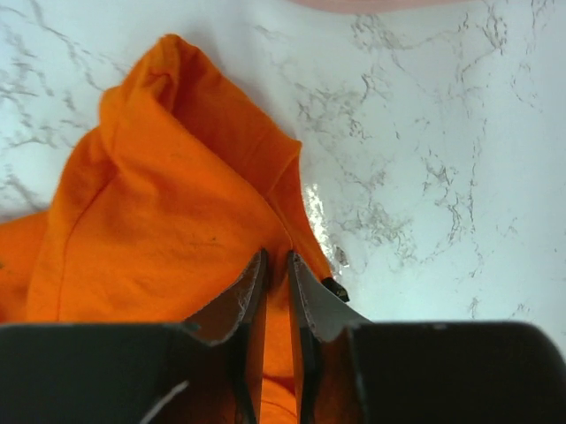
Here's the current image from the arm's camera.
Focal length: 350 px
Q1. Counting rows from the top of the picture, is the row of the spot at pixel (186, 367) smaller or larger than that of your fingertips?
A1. larger

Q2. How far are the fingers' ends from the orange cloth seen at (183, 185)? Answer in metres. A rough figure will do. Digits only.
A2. 0.06

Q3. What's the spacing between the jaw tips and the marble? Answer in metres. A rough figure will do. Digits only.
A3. 0.12

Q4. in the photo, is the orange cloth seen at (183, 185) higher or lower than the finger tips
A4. higher

